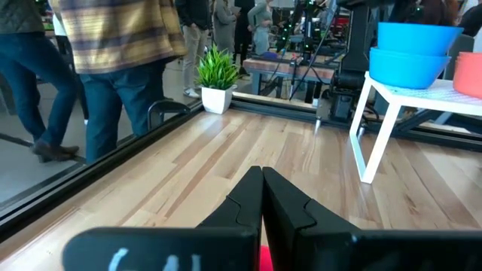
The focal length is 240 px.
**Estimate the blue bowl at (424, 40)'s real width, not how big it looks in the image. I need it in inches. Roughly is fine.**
2

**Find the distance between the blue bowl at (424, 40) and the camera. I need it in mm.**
372

